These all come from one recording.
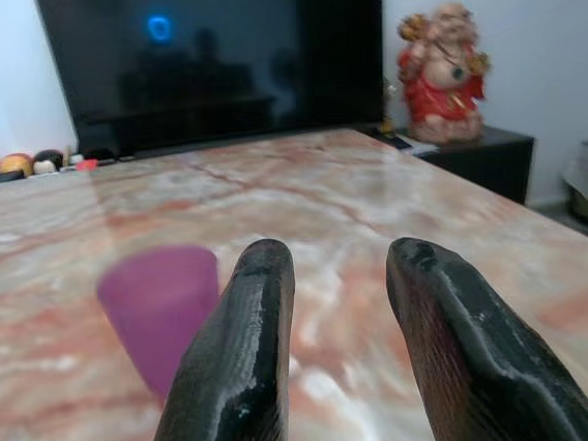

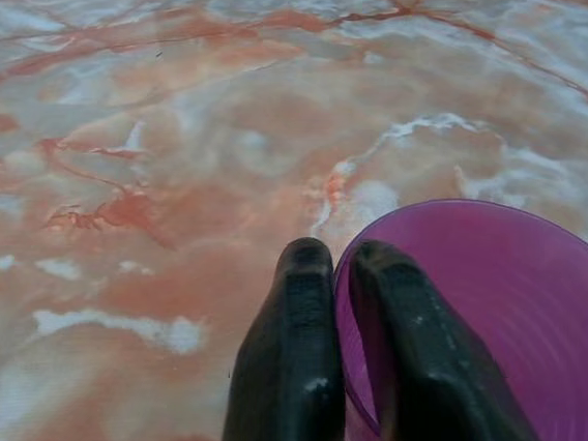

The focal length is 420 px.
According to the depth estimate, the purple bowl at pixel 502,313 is 13.9 cm from the camera.
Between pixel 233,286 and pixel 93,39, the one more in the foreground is pixel 233,286.
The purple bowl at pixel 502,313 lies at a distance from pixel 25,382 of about 17.9 cm.
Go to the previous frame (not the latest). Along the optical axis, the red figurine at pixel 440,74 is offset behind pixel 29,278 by 94.9 cm.
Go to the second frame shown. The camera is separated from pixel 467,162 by 26.0 cm.
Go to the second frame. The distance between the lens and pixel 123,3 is 40.5 cm.
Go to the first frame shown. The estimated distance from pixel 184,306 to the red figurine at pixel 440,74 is 139.8 cm.
